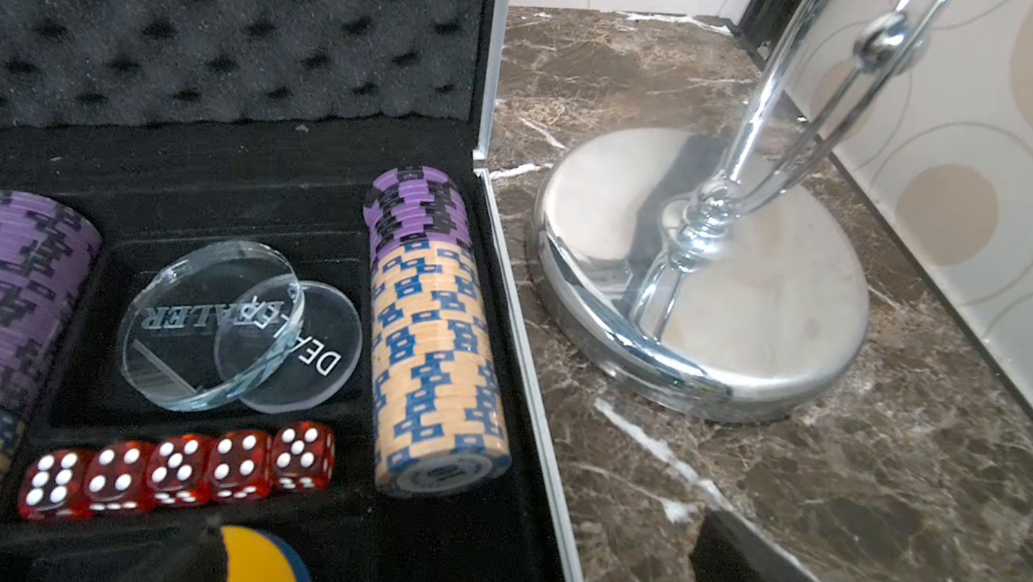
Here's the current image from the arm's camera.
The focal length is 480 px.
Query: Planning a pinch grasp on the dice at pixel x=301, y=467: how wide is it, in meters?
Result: 0.018 meters
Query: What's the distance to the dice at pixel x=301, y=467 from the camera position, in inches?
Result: 5.7 inches
